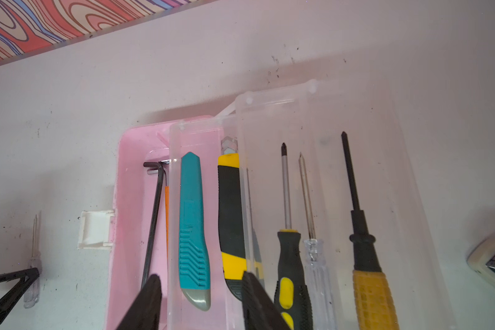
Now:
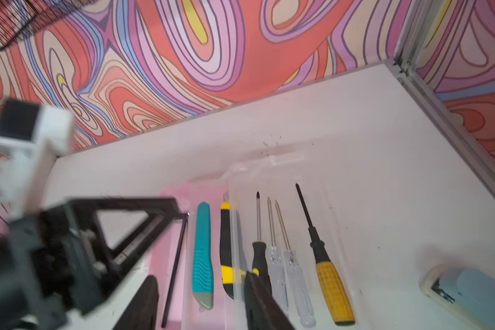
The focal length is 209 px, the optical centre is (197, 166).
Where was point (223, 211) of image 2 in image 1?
[221, 169]
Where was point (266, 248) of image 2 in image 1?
[301, 241]
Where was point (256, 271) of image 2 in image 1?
[288, 281]
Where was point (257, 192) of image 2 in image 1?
[283, 144]
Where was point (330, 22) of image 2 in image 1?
out of view
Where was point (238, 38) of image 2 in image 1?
out of view
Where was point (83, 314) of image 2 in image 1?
moved
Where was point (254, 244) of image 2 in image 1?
[281, 234]
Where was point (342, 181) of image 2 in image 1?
[382, 118]
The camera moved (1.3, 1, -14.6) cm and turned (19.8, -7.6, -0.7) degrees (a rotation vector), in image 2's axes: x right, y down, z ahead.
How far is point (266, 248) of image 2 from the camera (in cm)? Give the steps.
Match in image 1: (301, 241)
Lens distortion: small
Without the rotation = (301, 241) rotated by (-19.8, 7.6, 0.7) degrees = (367, 354)
Shift in y = 354 - 248 = 106 px
Pixels from centre = 354 - 166 = 188 px
Depth = (focal length × move down - pixels from centre × move ahead) / shift = (209 × 1 - 188 × (-14.6)) / 106 = (209 - (-2744.8)) / 106 = 2953.8 / 106 = 27.9 cm
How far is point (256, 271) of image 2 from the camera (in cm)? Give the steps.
Match in image 1: (288, 281)
Lens distortion: small, but non-square pixels can throw off triangulation
Depth by eye ≈ 25.6 cm
